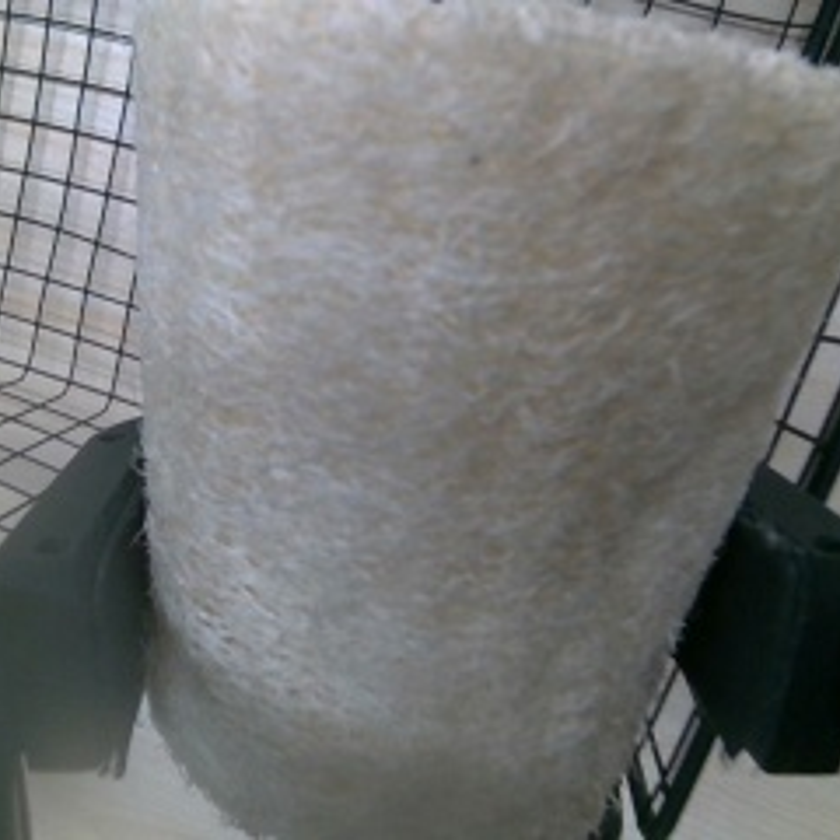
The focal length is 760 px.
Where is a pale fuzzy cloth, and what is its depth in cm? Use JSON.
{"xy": [505, 208], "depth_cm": 4.0}
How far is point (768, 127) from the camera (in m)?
0.04
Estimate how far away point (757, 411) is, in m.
0.05
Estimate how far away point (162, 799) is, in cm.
22.4
